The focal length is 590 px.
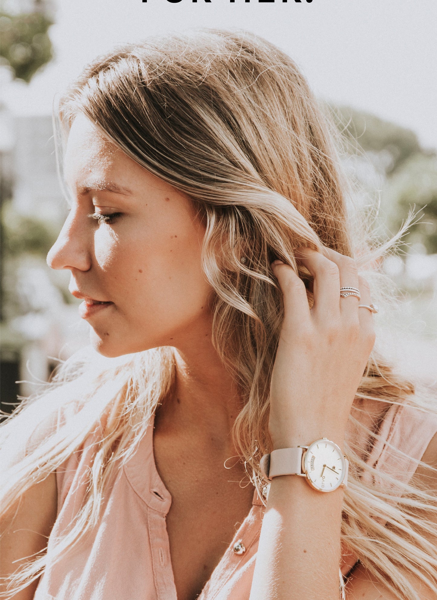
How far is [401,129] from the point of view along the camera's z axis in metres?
36.8

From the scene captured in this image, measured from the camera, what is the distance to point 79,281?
1.84 m

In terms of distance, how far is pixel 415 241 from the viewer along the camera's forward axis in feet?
54.7

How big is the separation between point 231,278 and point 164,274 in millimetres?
236

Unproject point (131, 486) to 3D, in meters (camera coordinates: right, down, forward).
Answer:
(-0.30, 0.64, 2.03)

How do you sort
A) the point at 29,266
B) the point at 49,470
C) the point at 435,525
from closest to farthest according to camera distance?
the point at 435,525 → the point at 49,470 → the point at 29,266

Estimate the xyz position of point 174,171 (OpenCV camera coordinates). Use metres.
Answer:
(-0.13, -0.38, 1.75)

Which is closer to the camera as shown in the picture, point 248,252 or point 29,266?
point 248,252

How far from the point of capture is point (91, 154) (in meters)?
1.79

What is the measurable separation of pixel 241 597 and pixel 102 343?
85 cm

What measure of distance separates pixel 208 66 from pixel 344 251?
2.49 feet

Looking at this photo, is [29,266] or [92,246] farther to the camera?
[29,266]

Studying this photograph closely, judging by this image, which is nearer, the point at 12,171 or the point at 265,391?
the point at 265,391

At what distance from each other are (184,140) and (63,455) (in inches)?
46.8

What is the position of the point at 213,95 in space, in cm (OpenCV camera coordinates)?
(-2, -62, 179)

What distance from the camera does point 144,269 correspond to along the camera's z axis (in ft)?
5.80

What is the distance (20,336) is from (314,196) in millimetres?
9833

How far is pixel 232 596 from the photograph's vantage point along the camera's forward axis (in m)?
1.69

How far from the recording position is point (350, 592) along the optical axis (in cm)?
170

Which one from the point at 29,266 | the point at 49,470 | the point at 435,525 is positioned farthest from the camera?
the point at 29,266

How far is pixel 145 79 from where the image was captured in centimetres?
177

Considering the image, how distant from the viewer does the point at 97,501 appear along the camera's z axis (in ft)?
6.60

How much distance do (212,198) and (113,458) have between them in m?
1.00
